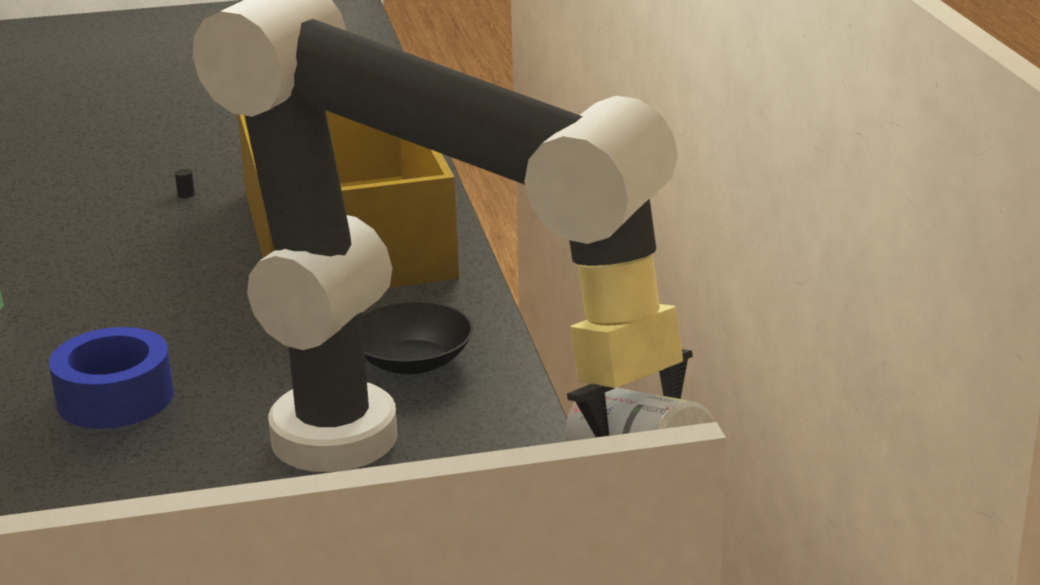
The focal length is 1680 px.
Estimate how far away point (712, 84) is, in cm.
178.1
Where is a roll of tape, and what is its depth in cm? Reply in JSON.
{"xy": [114, 391], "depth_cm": 155.0}
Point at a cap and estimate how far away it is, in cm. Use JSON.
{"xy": [184, 183], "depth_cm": 202.8}
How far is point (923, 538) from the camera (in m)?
1.356
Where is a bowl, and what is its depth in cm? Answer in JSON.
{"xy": [414, 335], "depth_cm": 169.8}
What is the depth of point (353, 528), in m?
1.063
